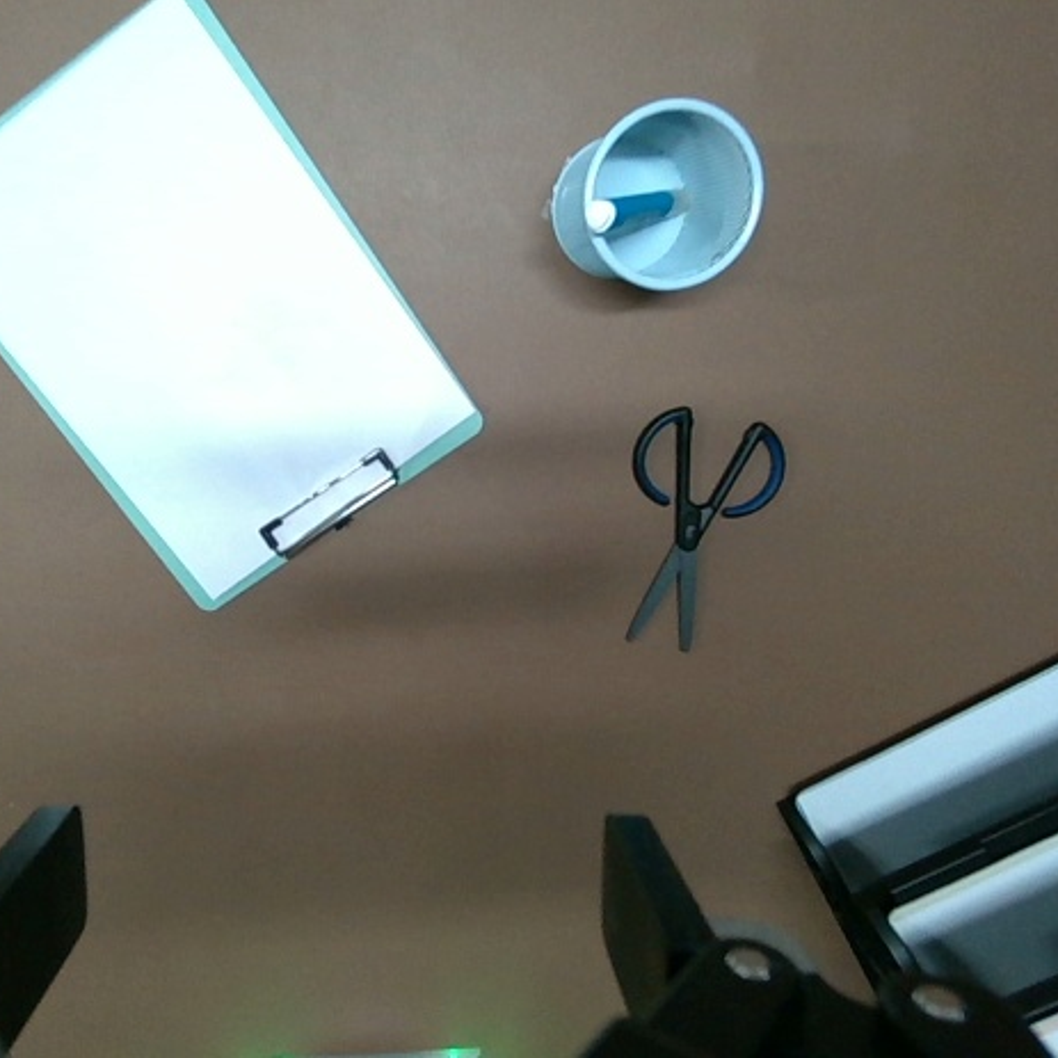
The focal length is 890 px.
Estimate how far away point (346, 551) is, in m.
0.577
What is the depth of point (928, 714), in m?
0.612
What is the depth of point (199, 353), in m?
0.542
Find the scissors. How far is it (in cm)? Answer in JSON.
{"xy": [691, 515], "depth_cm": 57.2}
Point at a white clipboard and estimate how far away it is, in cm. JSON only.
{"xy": [138, 234], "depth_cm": 52.4}
